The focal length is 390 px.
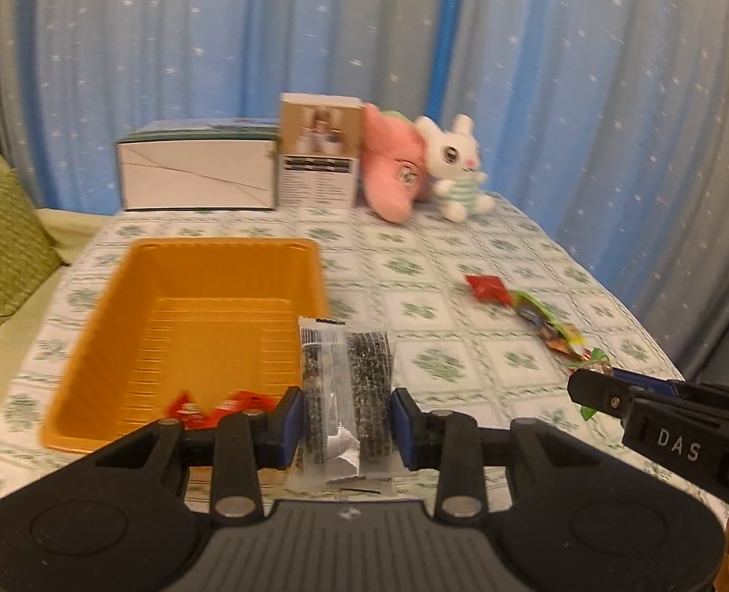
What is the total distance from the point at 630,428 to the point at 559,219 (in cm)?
97.3

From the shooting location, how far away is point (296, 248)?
1.353 feet

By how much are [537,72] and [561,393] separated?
760 millimetres

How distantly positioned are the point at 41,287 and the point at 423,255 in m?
1.07

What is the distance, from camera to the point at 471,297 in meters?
0.48

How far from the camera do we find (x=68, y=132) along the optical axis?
0.87m

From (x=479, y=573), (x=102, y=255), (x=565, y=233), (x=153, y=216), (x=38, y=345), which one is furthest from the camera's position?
(x=565, y=233)

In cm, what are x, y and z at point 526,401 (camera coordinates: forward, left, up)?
(35.0, -16.2, -10.4)

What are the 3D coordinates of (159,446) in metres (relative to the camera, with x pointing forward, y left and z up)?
(0.075, 0.047, -0.035)

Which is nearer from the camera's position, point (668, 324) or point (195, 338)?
point (195, 338)

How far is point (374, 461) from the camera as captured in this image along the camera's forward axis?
0.441ft

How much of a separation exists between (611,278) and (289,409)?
1.22 m

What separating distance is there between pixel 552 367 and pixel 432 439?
359mm

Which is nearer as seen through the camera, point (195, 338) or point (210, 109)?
point (195, 338)

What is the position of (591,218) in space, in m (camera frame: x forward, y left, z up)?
(0.898, -0.613, 0.208)

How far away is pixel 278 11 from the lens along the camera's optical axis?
0.71 metres

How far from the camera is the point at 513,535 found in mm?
50

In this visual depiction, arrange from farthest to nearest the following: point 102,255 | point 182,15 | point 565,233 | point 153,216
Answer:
point 565,233 → point 182,15 → point 153,216 → point 102,255

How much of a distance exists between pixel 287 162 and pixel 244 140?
82mm

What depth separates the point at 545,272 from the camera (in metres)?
0.56

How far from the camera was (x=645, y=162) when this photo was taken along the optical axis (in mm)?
801

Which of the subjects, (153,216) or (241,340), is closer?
(241,340)
